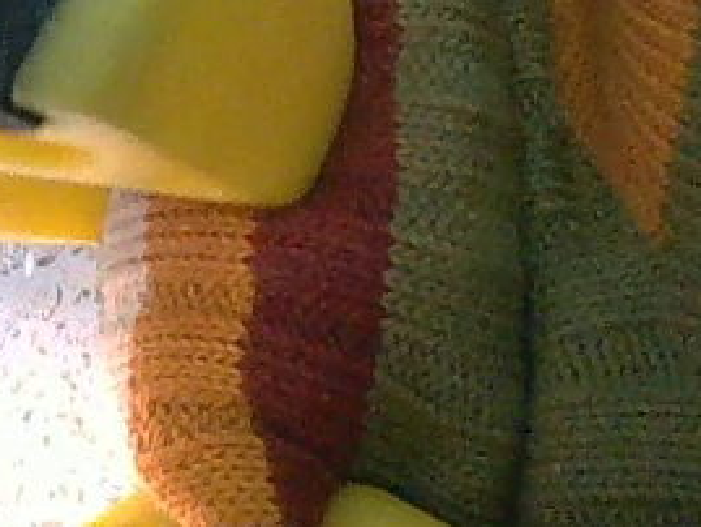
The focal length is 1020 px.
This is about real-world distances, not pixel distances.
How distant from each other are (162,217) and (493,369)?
31 millimetres

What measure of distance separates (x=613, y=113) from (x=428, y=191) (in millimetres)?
20

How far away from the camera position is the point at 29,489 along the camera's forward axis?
15.2cm

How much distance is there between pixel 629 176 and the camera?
0.092 meters

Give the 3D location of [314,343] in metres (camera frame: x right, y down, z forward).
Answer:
(-0.003, 0.006, 0.084)

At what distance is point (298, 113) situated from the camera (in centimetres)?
7.9

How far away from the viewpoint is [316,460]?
85 mm

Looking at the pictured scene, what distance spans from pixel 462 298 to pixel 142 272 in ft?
0.090

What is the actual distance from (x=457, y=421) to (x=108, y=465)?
0.228 feet

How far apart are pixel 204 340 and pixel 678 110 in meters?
0.044

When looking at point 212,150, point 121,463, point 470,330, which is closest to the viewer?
point 212,150

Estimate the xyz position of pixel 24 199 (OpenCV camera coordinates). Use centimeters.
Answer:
(-3.8, -0.7, 11.6)

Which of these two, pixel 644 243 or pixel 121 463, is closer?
pixel 644 243

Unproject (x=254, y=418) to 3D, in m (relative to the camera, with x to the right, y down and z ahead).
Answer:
(-0.008, 0.012, 0.083)

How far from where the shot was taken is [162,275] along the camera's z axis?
0.086 metres

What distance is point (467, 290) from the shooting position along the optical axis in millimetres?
89

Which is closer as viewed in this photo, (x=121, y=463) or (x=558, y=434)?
(x=558, y=434)

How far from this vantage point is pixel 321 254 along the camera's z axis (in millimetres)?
85

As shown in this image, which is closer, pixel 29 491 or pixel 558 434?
pixel 558 434

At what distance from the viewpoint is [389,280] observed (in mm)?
86

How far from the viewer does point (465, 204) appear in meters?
0.089

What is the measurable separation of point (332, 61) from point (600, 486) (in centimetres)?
4.2

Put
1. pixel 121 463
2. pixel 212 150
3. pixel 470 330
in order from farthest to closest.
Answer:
pixel 121 463 → pixel 470 330 → pixel 212 150
